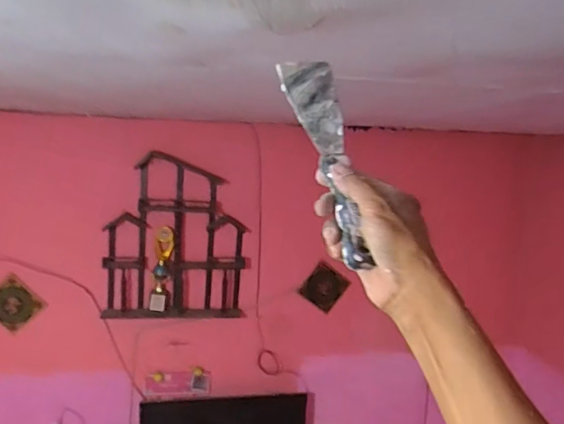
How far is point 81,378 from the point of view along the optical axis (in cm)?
259.9

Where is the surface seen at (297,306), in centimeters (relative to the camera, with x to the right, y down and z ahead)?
(7.7, 47.3, 260.3)

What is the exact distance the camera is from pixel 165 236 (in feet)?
8.067

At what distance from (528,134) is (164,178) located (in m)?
1.616

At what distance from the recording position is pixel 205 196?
8.101 feet

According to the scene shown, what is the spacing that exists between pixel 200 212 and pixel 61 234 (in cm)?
63.6

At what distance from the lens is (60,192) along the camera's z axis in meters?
2.403

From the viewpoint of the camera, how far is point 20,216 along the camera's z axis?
2411 mm

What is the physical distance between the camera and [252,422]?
259.4 centimetres

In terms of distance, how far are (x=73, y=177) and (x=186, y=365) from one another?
3.364 ft

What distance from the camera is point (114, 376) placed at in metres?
2.574

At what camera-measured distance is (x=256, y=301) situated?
2568mm

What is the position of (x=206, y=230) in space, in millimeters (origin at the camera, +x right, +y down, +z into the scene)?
(-359, 90, 2497)

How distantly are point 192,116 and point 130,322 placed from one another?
3.341 feet

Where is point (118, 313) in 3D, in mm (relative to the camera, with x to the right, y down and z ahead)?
(-770, 478, 2492)

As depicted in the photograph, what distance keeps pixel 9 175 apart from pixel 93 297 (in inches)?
25.92

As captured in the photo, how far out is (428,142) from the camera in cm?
239.9

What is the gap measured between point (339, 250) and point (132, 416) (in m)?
2.521
